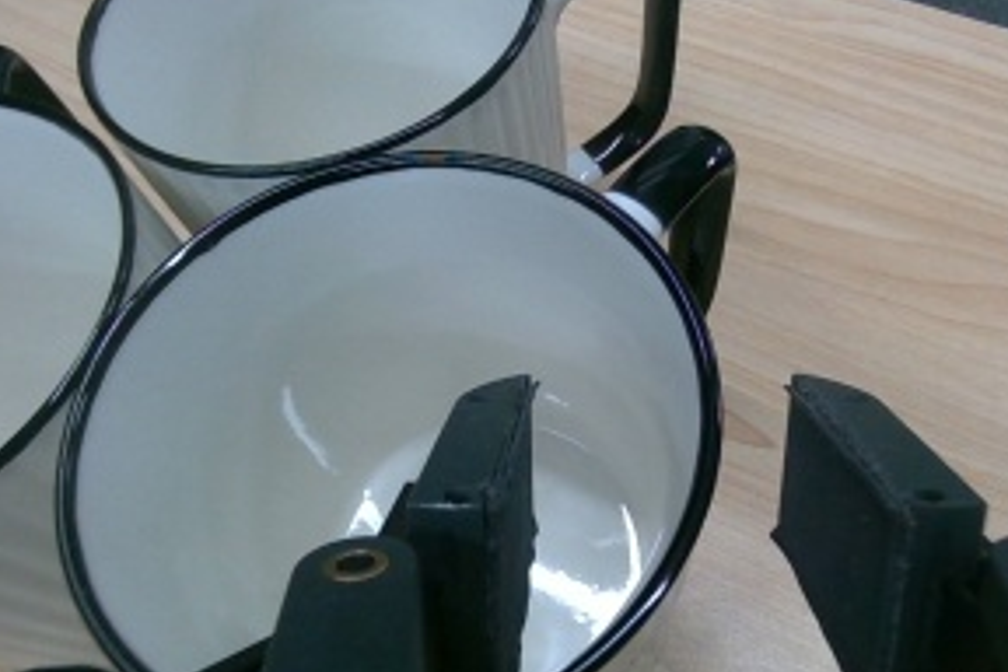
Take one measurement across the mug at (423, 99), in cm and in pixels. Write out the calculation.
True size ≈ 13.3 cm
Opposite edges: (89, 99), (666, 99)
Apparent size = 666 - 89 = 577 px
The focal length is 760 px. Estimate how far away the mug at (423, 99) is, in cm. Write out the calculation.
Depth = focal length · true size / apparent size = 760 · 13.3 / 577 = 17.5 cm
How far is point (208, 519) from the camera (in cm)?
11.8
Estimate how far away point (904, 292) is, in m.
0.218
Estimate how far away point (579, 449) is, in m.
0.181
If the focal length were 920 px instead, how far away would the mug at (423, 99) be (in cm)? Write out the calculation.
Depth = focal length · true size / apparent size = 920 · 13.3 / 577 = 21.2 cm
